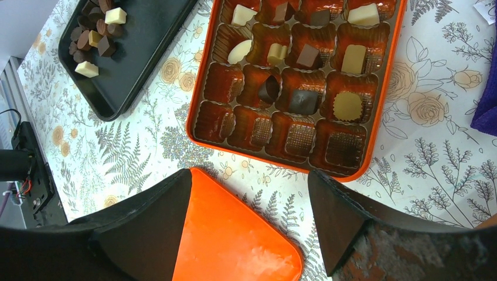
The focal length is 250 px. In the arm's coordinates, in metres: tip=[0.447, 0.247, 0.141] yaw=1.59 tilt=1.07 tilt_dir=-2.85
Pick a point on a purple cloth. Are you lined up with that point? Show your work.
Purple cloth: at (483, 123)
Spot straight below the gripper: (306, 175)
Offset right in the image ~ 0.144 m
Offset up in the image ~ 0.039 m
Image right, in the arm's axes = (cos(yaw), sin(yaw)) = (cos(1.59), sin(1.59)) = (-0.019, 1.000)
Image up, in the arm's axes = (-sin(yaw), cos(yaw)) = (-1.000, -0.019)
Move = offset right * image right + offset up * image up = 0.144 * (-0.019, 1.000) + 0.039 * (-1.000, -0.019) = (-0.042, 0.143) m
New position = tip + move = (0.447, 0.247) + (-0.042, 0.143) = (0.405, 0.390) m
Length of the move = sqrt((-0.042)**2 + 0.143**2) = 0.149 m
Lined up (within 0.02 m)? 0.149 >= 0.02, so no
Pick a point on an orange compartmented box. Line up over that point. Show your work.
Orange compartmented box: at (240, 124)
Spot straight below the gripper: (306, 175)
Offset right in the image ~ -0.064 m
Offset up in the image ~ 0.055 m
Image right, in the arm's axes = (cos(yaw), sin(yaw)) = (cos(1.59), sin(1.59)) = (-0.019, 1.000)
Image up, in the arm's axes = (-sin(yaw), cos(yaw)) = (-1.000, -0.019)
Move = offset right * image right + offset up * image up = -0.064 * (-0.019, 1.000) + 0.055 * (-1.000, -0.019) = (-0.054, -0.065) m
New position = tip + move = (0.447, 0.247) + (-0.054, -0.065) = (0.393, 0.182) m
Length of the move = sqrt((-0.054)**2 + (-0.065)**2) = 0.085 m
Lined up before the move (within 0.02 m)? 0.085 >= 0.02, so no
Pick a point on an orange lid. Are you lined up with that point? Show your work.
Orange lid: at (233, 248)
Spot straight below the gripper: (306, 175)
Offset right in the image ~ -0.088 m
Offset up in the image ~ -0.085 m
Image right, in the arm's axes = (cos(yaw), sin(yaw)) = (cos(1.59), sin(1.59)) = (-0.019, 1.000)
Image up, in the arm's axes = (-sin(yaw), cos(yaw)) = (-1.000, -0.019)
Move = offset right * image right + offset up * image up = -0.088 * (-0.019, 1.000) + (-0.085) * (-1.000, -0.019) = (0.087, -0.086) m
New position = tip + move = (0.447, 0.247) + (0.087, -0.086) = (0.534, 0.161) m
Length of the move = sqrt(0.087**2 + (-0.086)**2) = 0.122 m
Lined up (within 0.02 m)? 0.122 >= 0.02, so no
